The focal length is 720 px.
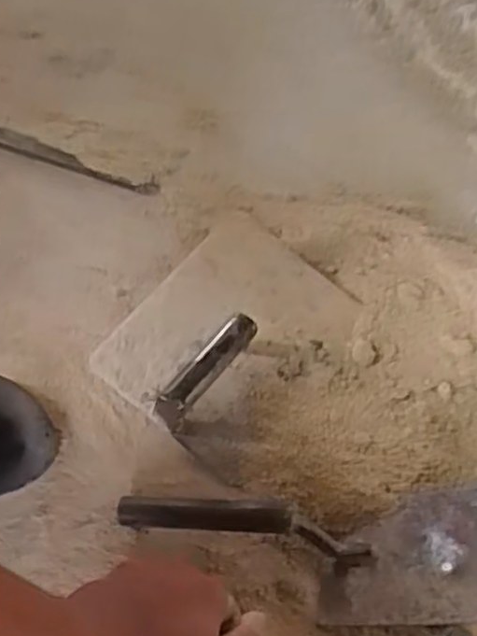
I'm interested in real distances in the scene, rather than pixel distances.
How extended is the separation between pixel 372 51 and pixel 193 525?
1.892ft

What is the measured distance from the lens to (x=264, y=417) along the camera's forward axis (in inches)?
24.07

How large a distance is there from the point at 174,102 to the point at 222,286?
22.9cm

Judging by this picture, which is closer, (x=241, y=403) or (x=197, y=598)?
(x=197, y=598)

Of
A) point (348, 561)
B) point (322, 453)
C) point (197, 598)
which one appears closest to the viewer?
point (197, 598)

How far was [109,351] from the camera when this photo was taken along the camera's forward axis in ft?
1.997

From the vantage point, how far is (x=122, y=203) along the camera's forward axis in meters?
0.702

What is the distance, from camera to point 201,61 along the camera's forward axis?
2.547ft

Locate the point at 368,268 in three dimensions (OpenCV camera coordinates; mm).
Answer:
(118, -43, 690)

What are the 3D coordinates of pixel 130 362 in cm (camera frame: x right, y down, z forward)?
(-9.2, 3.8, 60.7)

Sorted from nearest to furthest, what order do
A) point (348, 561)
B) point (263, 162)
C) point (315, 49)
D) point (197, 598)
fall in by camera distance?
point (197, 598) → point (348, 561) → point (263, 162) → point (315, 49)

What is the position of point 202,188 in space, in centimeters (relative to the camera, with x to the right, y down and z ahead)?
(-3.6, -12.3, 71.8)

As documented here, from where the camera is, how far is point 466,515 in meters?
0.529

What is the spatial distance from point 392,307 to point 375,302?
1.6 cm

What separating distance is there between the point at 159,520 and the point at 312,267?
0.276 metres

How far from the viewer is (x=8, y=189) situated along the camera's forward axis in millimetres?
698

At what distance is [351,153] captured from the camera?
0.770 metres

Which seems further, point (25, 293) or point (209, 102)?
point (209, 102)

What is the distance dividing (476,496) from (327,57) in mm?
500

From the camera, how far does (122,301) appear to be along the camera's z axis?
2.155 feet

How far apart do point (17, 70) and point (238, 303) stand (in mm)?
353

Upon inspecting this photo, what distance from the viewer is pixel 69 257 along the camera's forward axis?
674 millimetres
